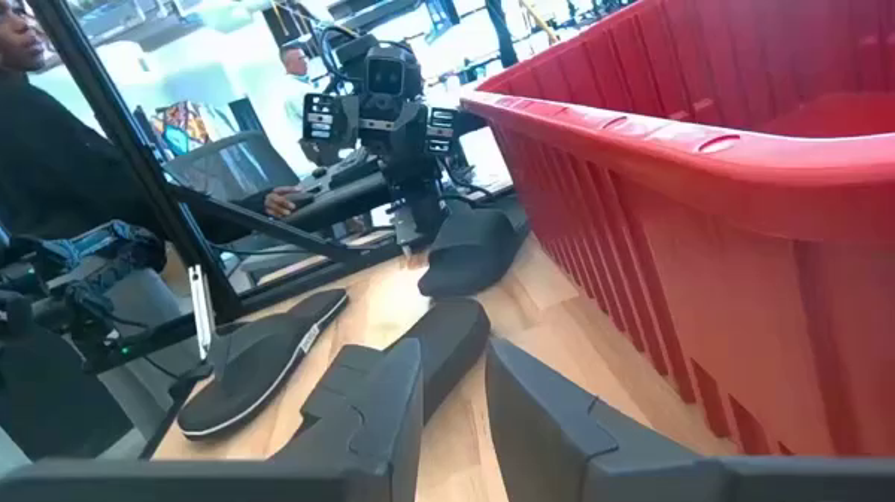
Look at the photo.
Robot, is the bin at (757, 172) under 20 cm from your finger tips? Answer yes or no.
Yes.
